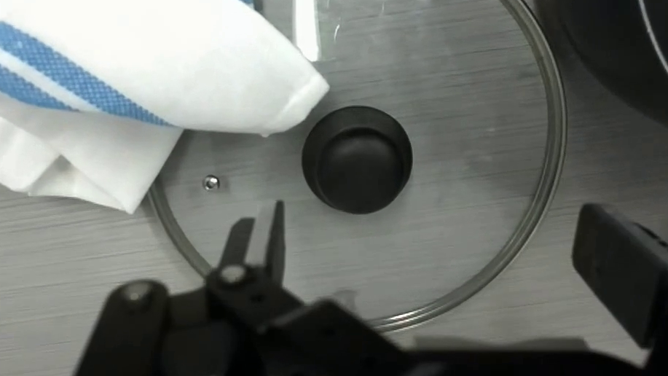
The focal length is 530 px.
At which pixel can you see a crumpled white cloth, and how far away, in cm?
(100, 43), 20.1 cm

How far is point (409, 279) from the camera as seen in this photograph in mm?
347

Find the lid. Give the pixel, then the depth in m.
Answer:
[443,211], 0.332 m

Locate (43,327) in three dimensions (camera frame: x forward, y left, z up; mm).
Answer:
(355, 191, -92)

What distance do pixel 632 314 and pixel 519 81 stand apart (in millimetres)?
196

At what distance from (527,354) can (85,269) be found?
0.311 m

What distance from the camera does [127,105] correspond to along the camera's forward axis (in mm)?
211

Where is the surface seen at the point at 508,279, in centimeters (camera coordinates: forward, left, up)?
(34.8, -11.2, -5.9)

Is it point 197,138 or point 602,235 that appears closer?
point 602,235

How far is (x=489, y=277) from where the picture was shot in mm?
347

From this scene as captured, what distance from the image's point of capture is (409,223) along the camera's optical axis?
0.334m

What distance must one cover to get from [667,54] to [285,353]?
0.302 meters

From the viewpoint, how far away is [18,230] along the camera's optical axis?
0.332 metres

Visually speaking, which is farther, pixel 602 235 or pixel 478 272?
pixel 478 272

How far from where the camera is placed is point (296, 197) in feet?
1.075

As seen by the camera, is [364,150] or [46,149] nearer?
[364,150]

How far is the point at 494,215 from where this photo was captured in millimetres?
333

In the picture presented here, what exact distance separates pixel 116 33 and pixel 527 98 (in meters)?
0.223

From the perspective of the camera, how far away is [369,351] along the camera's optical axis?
8.8 cm
